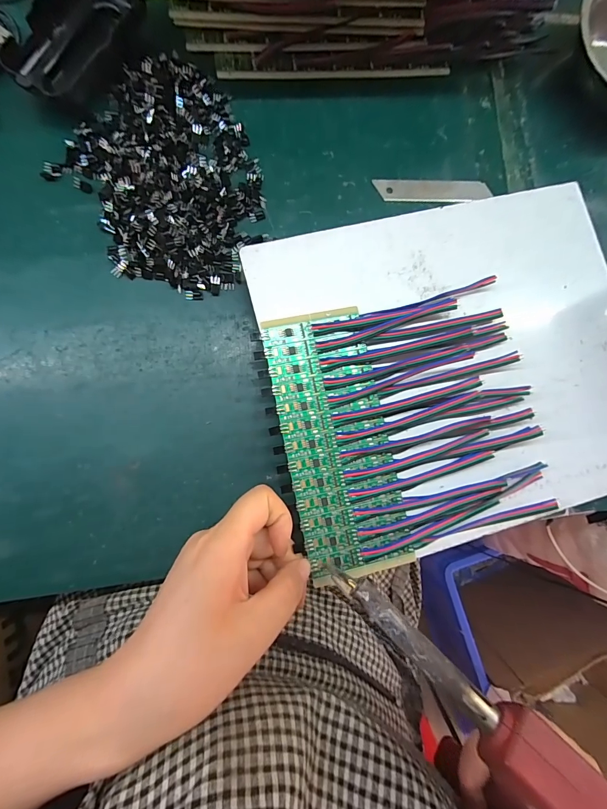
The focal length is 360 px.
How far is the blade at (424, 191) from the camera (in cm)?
29.0
